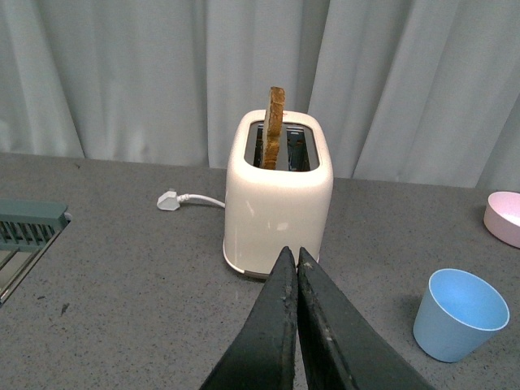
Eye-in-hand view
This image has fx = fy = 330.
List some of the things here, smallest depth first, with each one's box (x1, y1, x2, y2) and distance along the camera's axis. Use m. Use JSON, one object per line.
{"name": "bread slice", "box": [261, 87, 285, 170], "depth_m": 0.352}
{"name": "blue cup", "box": [413, 269, 509, 362], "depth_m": 0.373}
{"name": "white toaster", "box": [223, 110, 333, 278], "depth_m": 0.374}
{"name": "green dish rack", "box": [0, 199, 68, 306], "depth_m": 0.541}
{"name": "gray curtain", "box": [0, 0, 520, 191], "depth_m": 0.564}

